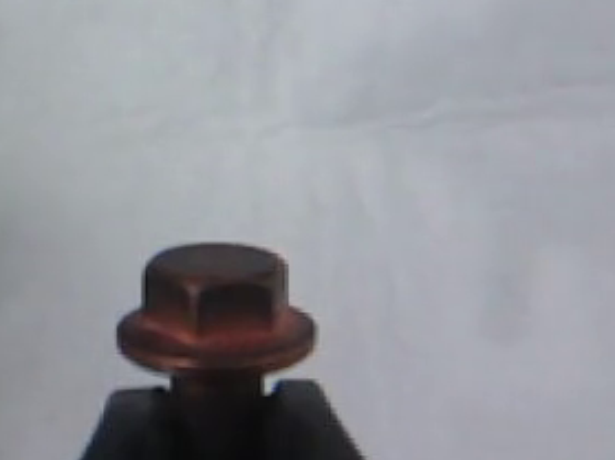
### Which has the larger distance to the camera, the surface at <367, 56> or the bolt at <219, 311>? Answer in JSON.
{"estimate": "surface at <367, 56>"}

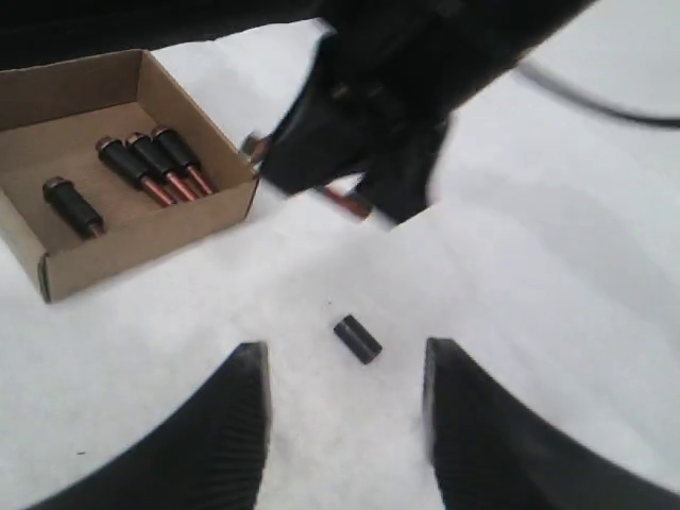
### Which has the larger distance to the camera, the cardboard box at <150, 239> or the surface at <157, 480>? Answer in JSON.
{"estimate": "cardboard box at <150, 239>"}

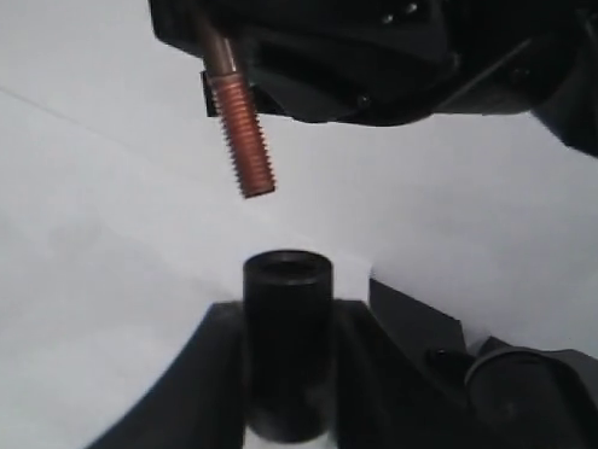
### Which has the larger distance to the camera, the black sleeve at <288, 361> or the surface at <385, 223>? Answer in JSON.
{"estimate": "surface at <385, 223>"}

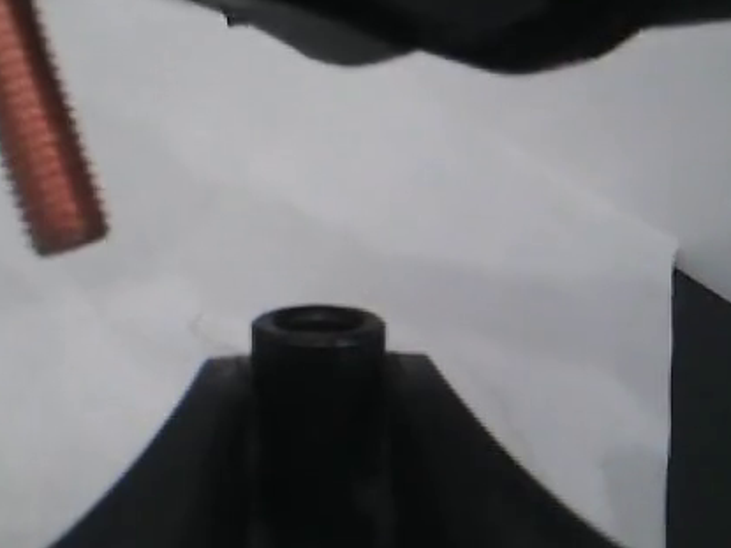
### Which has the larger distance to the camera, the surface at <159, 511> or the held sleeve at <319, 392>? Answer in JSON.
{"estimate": "held sleeve at <319, 392>"}

